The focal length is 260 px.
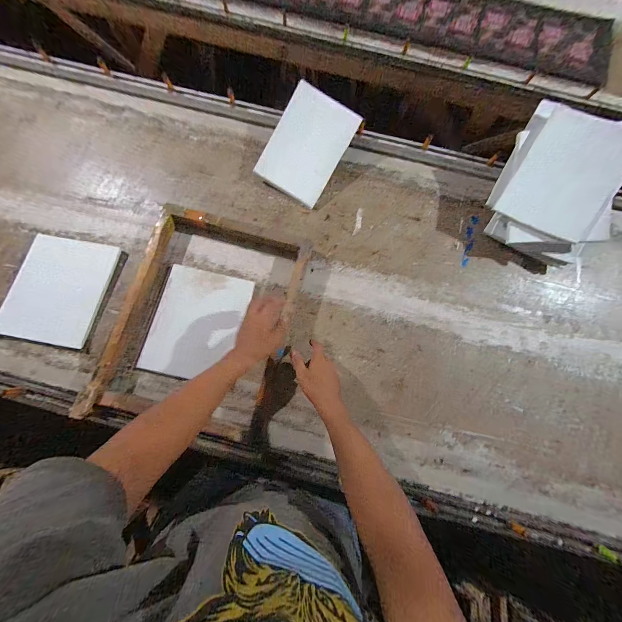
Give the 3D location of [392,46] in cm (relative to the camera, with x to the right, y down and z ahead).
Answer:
(27.0, -87.4, 86.4)

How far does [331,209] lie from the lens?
2.410 ft

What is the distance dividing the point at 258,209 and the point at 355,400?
56.6cm

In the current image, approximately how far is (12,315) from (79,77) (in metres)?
0.696

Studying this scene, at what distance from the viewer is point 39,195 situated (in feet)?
2.298

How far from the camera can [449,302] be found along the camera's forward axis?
2.272 feet

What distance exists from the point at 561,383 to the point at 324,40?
4.140 ft

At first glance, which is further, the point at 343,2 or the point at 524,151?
the point at 343,2

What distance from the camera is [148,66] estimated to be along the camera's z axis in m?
1.031

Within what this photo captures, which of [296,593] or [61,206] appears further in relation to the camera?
[61,206]

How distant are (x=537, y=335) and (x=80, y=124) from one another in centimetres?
137.0

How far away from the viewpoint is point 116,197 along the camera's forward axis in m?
0.718

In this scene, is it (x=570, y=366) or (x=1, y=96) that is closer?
(x=570, y=366)

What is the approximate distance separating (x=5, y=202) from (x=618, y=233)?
165.9cm

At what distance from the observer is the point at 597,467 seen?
592mm

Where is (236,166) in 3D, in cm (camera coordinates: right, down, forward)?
(-21.2, -41.1, 74.6)

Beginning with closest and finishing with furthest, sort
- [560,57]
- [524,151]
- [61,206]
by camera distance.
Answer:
[524,151], [61,206], [560,57]

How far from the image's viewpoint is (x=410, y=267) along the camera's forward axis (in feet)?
2.304

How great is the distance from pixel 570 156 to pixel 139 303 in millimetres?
1071

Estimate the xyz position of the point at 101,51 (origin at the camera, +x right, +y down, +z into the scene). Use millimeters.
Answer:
(-809, -1004, 1012)

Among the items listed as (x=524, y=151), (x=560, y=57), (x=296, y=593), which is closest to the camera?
(x=296, y=593)

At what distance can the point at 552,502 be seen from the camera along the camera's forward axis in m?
0.589

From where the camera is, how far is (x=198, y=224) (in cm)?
67.0
